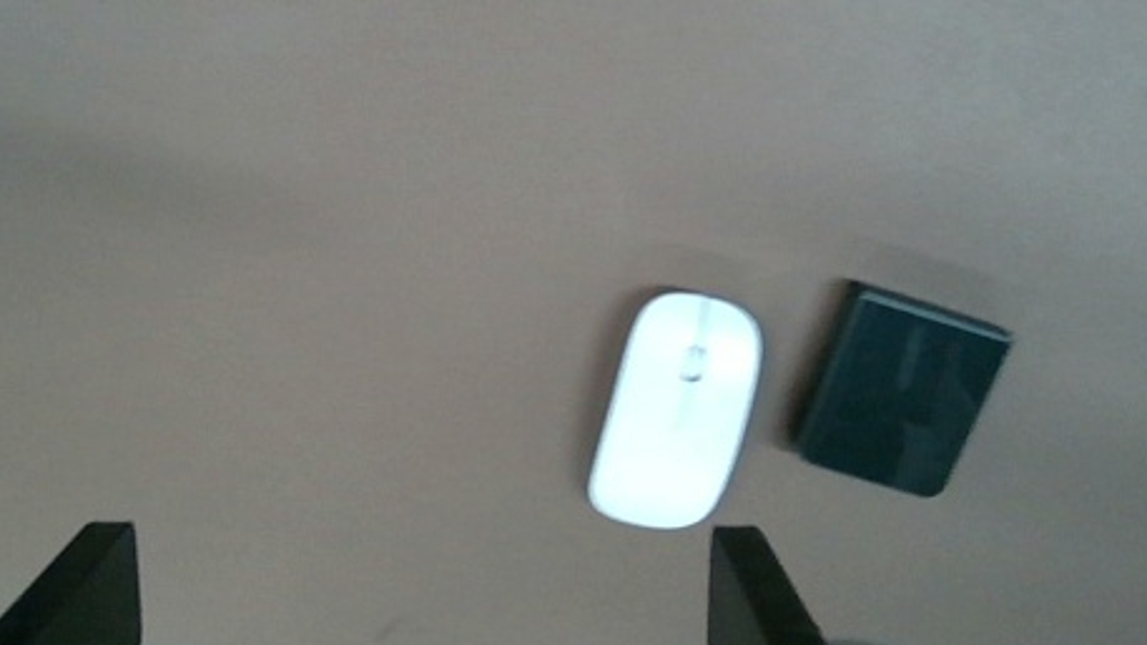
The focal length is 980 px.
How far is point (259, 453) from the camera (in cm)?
45.1
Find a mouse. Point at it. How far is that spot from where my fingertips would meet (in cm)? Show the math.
Where the fingertips would meet: at (423, 579), depth ≈ 16.4 cm
Mouse: at (691, 362), depth ≈ 41.2 cm
Ahead = object depth − fingertip depth = 41.2 − 16.4 = 24.8 cm
Right of the fingertips ≈ 9.8 cm
Down from the fingertips ≈ 0.2 cm
Straight-line distance = √(ahead² + right² + down²) = √(24.8² + 9.8² + 0.2²) = 26.7 cm
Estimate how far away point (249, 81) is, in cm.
41.4
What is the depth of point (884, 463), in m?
0.435
